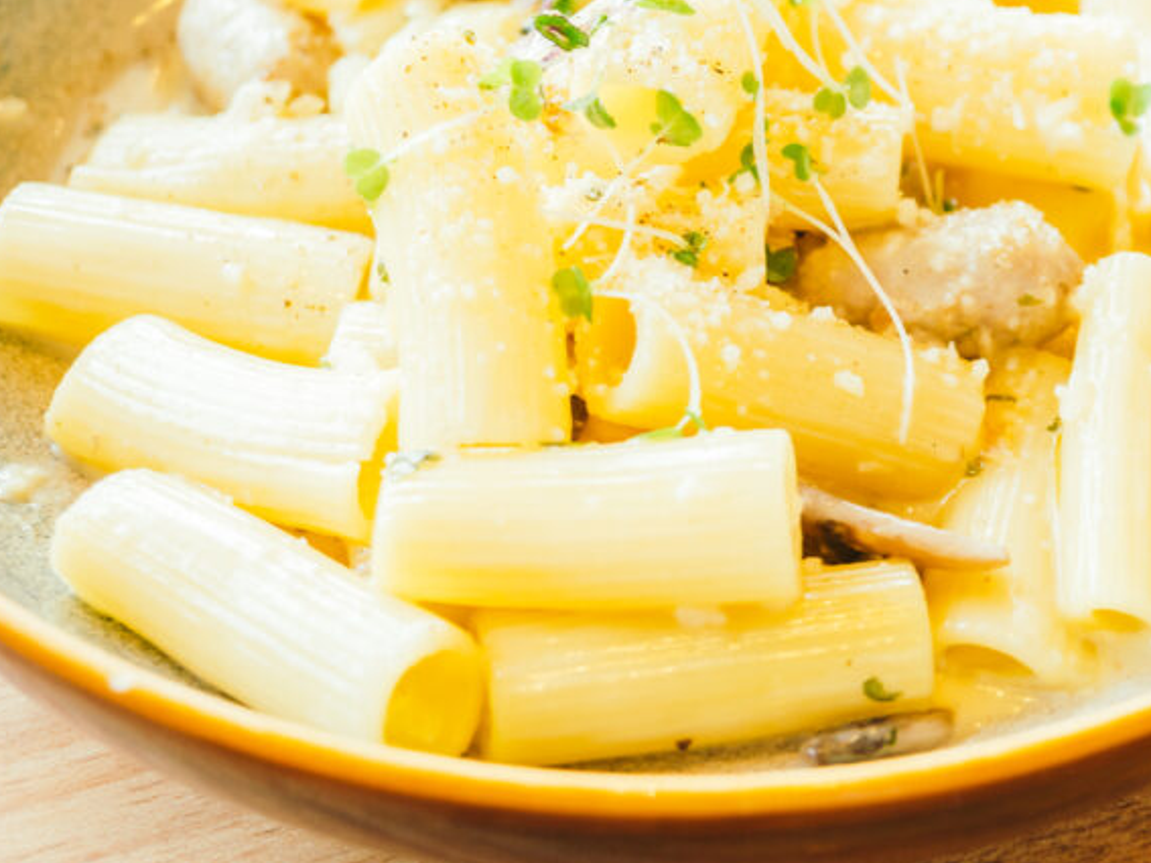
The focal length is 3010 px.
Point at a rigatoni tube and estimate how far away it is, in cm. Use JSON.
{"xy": [705, 673], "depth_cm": 30.6}
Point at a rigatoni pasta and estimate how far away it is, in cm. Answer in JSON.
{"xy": [268, 616], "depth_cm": 30.4}
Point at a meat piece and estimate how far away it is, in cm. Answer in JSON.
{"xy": [955, 277], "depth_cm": 34.3}
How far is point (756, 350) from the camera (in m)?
0.327
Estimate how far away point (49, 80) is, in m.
0.378
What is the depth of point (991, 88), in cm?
35.5
